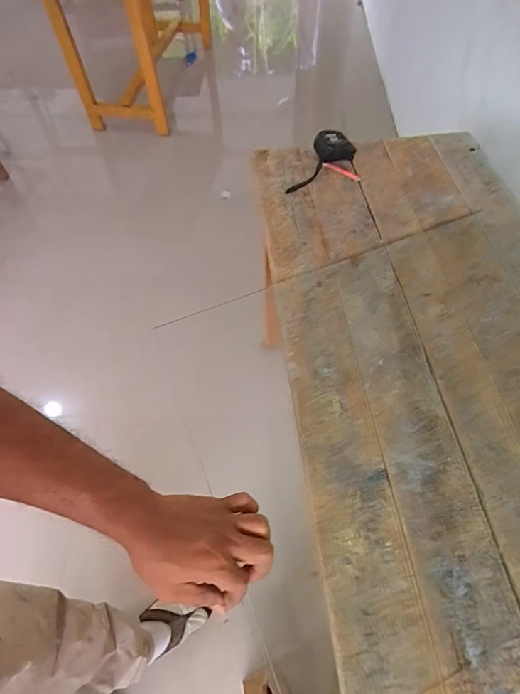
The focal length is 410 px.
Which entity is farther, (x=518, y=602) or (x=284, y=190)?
(x=284, y=190)

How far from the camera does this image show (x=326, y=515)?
0.469m

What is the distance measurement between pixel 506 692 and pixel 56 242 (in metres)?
2.059

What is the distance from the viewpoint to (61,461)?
0.352m

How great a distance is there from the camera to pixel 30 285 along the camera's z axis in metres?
1.661

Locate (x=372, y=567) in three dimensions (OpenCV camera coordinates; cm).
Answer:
(12.1, 23.8, 43.8)

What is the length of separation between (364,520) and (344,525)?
0.077 feet

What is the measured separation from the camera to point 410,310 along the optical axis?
61.4 cm

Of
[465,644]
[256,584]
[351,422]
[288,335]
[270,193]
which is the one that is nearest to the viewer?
[465,644]

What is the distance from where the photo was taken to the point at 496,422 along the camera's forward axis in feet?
1.698

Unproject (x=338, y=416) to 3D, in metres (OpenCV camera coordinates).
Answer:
(0.102, 0.090, 0.529)

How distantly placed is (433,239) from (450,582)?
51.4 centimetres

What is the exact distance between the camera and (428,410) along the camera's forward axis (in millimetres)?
529

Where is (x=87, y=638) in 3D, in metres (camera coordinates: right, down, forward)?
(-0.299, 0.505, 0.702)

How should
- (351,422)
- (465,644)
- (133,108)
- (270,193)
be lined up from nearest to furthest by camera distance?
(465,644)
(351,422)
(270,193)
(133,108)

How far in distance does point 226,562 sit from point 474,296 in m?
0.518

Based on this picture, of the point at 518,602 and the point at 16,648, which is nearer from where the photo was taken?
the point at 518,602

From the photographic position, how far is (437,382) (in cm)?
55.0

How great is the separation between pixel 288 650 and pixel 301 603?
4.58 inches

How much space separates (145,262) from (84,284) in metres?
0.291

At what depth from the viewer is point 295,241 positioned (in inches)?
27.52

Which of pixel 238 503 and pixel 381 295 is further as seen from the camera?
pixel 381 295

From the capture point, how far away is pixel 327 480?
0.489m
